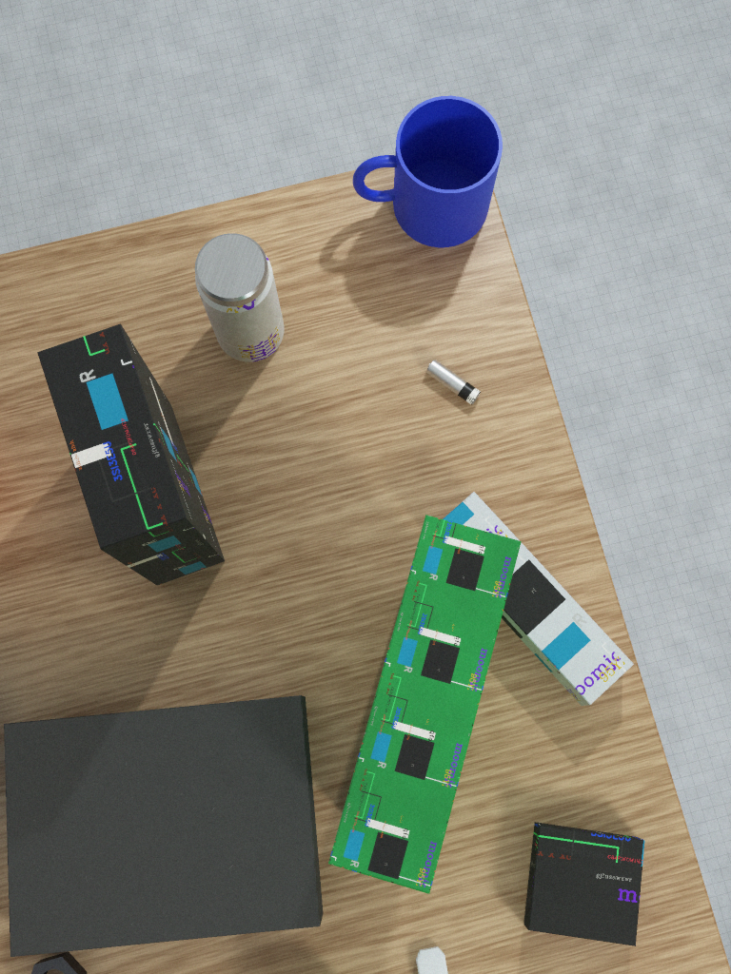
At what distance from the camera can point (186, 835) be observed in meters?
0.862

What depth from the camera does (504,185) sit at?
6.605 ft

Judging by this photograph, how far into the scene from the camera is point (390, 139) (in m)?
2.032

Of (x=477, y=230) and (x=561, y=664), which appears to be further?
(x=477, y=230)

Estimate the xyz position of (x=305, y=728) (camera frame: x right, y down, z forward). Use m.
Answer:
(-0.048, 0.191, 0.893)

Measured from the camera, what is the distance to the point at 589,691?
0.902 metres

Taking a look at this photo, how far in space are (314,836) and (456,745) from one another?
1.057ft

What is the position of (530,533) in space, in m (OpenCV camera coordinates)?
(0.142, 0.040, 0.969)

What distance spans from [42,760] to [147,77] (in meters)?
1.534

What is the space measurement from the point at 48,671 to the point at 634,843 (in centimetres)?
49.9

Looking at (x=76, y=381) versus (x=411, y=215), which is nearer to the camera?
(x=76, y=381)

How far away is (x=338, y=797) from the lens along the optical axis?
36.40 inches

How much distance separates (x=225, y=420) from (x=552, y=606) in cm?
32.5

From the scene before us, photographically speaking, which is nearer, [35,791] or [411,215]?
[35,791]

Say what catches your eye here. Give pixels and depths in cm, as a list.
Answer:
- box [129, 457]: 76.8 cm

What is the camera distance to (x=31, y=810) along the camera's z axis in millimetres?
866

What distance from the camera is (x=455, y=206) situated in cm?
94.2

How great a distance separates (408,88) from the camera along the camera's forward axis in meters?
2.053
